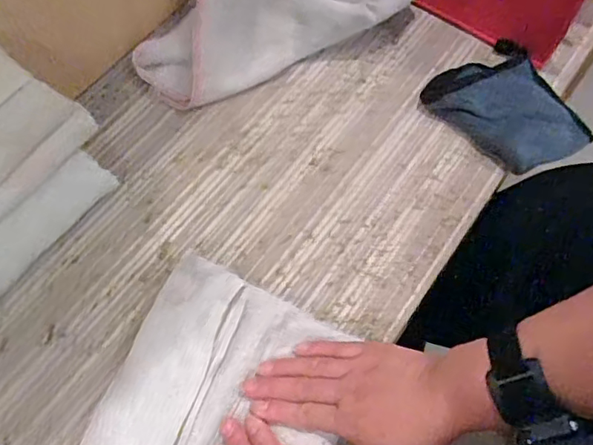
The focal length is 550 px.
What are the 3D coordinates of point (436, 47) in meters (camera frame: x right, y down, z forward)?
(0.154, -0.193, 0.592)

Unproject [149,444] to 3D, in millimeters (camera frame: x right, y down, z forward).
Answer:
(-105, 159, 397)

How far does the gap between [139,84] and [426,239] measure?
331mm

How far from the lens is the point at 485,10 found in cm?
69.5

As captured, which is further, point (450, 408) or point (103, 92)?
point (103, 92)

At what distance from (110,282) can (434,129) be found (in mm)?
337

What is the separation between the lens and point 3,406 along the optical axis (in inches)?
17.31

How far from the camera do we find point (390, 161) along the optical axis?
1.739ft

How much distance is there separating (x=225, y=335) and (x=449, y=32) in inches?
16.09

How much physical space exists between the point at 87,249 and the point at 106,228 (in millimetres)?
24

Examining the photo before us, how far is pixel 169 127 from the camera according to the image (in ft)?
1.797

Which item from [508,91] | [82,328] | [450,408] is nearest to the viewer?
[450,408]

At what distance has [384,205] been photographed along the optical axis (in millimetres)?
508

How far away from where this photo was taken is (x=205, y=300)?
1.443ft

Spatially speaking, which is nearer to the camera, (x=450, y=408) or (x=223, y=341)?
(x=450, y=408)

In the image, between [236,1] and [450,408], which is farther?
[236,1]

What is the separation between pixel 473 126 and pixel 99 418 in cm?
41.8

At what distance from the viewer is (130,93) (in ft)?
1.871

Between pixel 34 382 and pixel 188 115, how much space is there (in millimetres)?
277

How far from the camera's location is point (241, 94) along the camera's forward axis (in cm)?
56.2

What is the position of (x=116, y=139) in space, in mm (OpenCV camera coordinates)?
(-176, -82, 544)

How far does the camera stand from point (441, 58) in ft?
1.919

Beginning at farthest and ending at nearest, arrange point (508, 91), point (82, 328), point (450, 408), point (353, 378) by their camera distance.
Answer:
point (508, 91) → point (82, 328) → point (353, 378) → point (450, 408)
